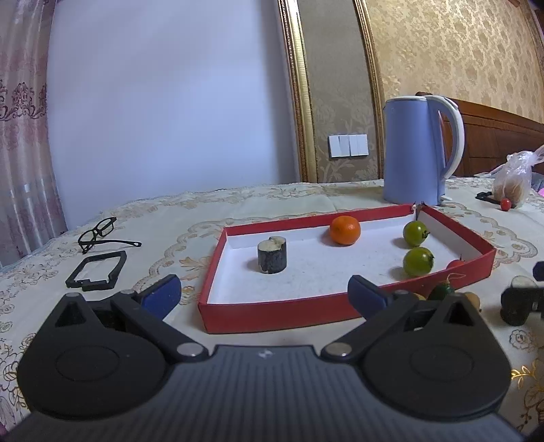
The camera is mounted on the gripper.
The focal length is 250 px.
Measure how far pixel (53,260) and pixel (413,106) are from each other. Give it in mm.
Answer: 800 mm.
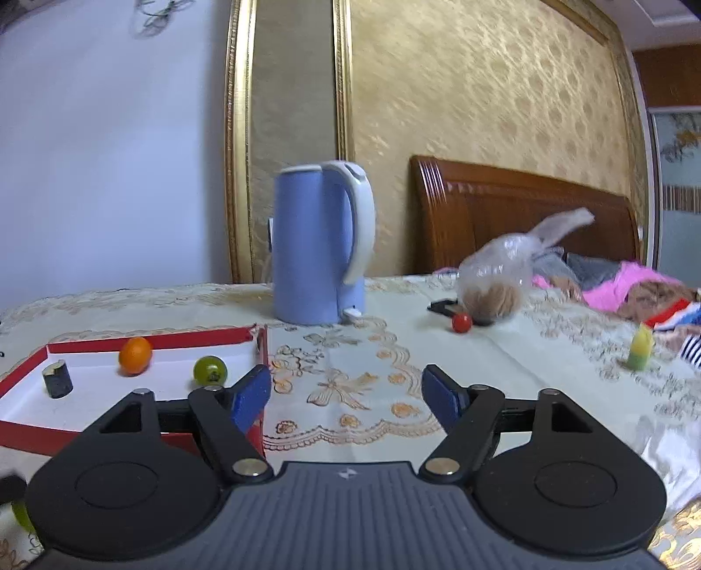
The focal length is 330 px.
Measure how far pixel (488,238) and pixel (509,136) are from each other. Give it in mm.
Answer: 541 mm.
